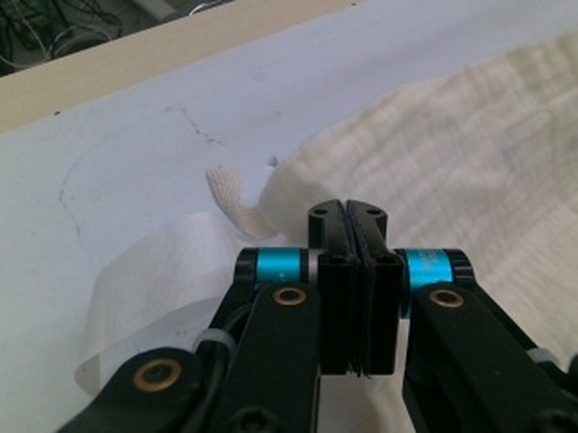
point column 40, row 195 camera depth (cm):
18.6
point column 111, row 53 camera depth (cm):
25.3
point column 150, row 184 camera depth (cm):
18.8
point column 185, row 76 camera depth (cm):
23.0
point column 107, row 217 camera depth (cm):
17.8
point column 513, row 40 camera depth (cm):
24.5
